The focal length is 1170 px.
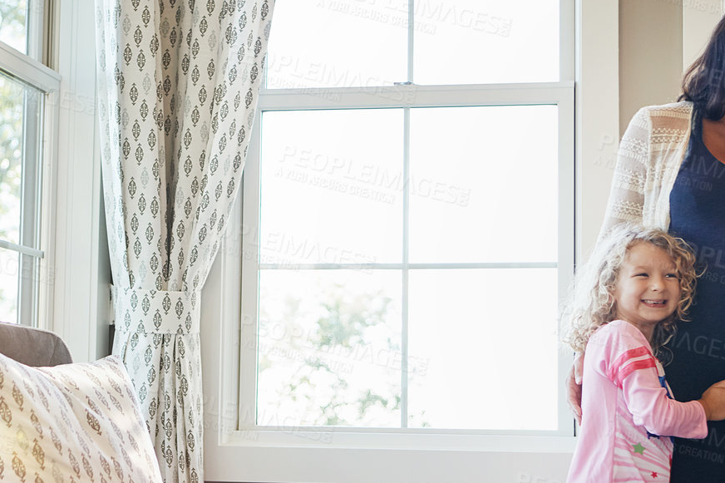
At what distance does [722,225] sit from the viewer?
2.45 metres

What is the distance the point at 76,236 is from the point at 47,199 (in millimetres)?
137

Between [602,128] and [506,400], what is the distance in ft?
2.68

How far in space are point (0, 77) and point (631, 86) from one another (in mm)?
1739

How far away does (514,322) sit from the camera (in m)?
3.40

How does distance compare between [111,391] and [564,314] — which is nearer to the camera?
[111,391]

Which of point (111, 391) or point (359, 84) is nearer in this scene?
point (111, 391)

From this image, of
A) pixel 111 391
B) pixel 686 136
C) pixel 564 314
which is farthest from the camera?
pixel 564 314

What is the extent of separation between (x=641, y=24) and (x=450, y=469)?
4.45 feet

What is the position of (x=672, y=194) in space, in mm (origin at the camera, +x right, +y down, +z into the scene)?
(652, -98, 2516)

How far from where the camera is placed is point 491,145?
346 centimetres

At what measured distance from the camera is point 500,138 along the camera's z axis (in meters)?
3.47

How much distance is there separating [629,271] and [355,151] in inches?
49.0

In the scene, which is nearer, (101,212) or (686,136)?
(686,136)

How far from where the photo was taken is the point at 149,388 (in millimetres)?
3109

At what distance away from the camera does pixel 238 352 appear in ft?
11.4

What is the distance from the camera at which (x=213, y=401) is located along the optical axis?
338 centimetres

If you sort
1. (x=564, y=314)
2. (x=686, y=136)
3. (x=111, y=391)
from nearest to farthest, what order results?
1. (x=111, y=391)
2. (x=686, y=136)
3. (x=564, y=314)

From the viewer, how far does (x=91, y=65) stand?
3.42 metres

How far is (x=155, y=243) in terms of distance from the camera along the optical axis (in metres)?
3.21

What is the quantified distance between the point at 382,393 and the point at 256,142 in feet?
2.76

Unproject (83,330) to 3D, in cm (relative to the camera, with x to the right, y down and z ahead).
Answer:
(-80, 26, 330)

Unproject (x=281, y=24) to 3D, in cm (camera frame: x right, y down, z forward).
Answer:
(-25, -67, 358)
